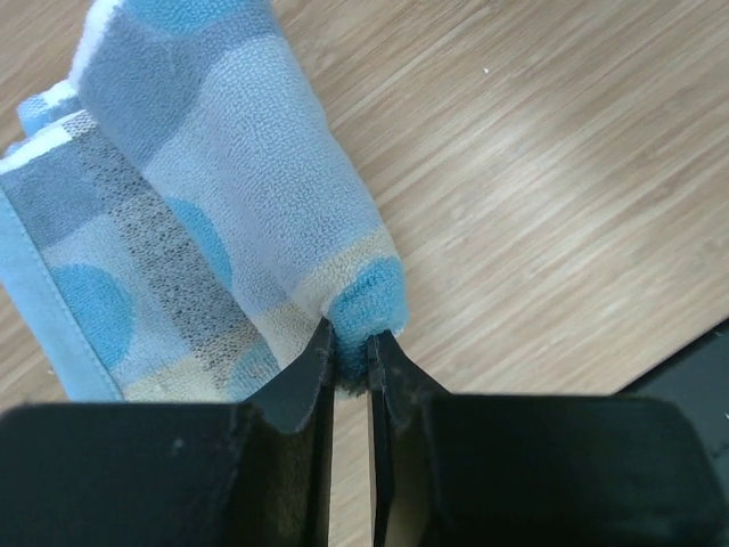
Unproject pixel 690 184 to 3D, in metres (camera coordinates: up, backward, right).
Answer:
(0.038, -0.185, 0.136)

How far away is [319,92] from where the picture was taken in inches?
6.92

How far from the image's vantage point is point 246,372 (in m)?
0.162

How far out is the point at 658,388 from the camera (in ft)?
0.647

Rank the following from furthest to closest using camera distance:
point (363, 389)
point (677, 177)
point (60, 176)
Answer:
point (677, 177), point (60, 176), point (363, 389)

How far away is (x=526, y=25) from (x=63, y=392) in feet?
0.807

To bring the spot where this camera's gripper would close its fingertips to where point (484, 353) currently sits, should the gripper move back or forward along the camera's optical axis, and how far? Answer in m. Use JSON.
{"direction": "forward", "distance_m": 0.045}

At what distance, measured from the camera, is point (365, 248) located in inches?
5.14

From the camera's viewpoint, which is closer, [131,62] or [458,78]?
[131,62]

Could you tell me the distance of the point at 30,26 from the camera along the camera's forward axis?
16.9 centimetres

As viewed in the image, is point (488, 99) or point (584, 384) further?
point (584, 384)

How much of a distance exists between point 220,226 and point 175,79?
0.047 m

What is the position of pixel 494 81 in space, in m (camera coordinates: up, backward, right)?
(0.077, -0.176, 0.051)

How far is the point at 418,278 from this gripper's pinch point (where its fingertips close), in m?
0.050

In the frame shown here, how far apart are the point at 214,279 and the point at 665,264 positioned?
18.5 cm

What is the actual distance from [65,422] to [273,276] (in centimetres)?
11.2

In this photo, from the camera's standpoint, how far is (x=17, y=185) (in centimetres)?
15.9

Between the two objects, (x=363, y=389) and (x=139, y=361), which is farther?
(x=139, y=361)

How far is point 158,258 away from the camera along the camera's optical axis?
0.524 feet

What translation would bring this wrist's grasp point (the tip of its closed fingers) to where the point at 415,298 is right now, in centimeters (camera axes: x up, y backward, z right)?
(0.9, -4.1, 2.4)

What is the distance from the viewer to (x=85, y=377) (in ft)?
0.530

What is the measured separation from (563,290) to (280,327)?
12.1cm

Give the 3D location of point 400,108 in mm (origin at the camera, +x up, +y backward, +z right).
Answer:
(66, -177, 14)

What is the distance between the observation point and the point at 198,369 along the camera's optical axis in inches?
6.33

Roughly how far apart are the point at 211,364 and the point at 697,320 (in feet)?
0.671

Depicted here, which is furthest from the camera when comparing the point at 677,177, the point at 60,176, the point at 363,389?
the point at 677,177

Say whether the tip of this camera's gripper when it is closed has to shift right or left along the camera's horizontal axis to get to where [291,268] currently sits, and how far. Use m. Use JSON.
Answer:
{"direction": "left", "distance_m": 0.019}
